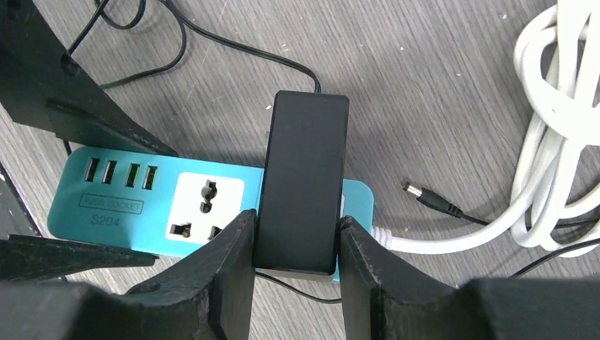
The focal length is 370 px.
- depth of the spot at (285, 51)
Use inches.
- 7.9 inches
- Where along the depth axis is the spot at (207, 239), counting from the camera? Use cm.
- 16.9 centimeters
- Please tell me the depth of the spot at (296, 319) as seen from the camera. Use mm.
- 221 millimeters
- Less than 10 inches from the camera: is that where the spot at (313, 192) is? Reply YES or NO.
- YES
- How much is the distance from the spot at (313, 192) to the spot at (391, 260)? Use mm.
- 46 millimeters
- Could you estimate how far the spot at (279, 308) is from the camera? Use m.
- 0.222 meters
